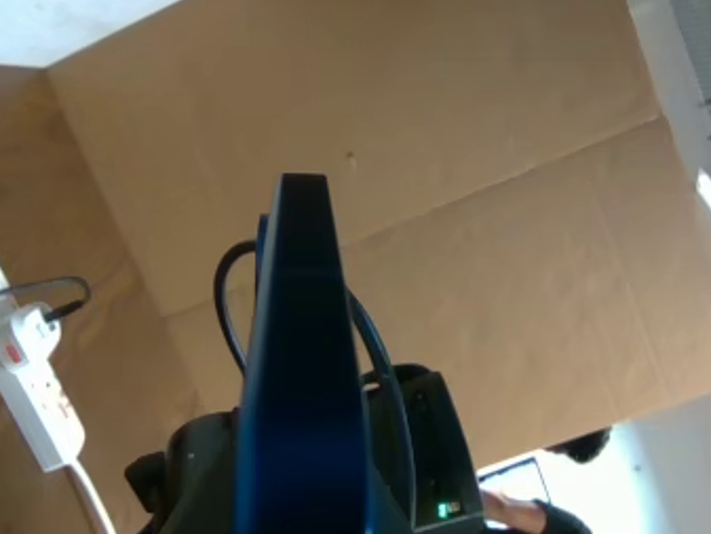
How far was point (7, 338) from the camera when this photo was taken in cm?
57.2

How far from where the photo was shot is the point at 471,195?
98.7 cm

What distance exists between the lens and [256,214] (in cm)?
100.3

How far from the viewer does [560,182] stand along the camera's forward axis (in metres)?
0.978

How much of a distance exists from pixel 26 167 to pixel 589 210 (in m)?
0.753

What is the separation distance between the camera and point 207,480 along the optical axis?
0.255 ft

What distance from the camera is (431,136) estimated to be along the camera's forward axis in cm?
96.5

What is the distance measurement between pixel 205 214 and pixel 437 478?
79.9 centimetres

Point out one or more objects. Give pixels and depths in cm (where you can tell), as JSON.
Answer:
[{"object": "socket", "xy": [26, 380], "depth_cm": 60.4}, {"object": "phone", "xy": [300, 395]}]

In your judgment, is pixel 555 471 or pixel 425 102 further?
pixel 555 471

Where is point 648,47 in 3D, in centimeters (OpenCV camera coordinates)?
(144.2, -108.8, 345.0)

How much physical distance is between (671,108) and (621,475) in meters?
1.951

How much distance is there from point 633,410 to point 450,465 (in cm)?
89.0

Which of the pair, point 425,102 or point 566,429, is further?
point 566,429

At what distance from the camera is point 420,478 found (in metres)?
0.261

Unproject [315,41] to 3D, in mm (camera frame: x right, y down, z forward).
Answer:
(-56, -313, 932)

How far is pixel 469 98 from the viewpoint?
949 mm

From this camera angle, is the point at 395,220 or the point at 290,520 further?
the point at 395,220
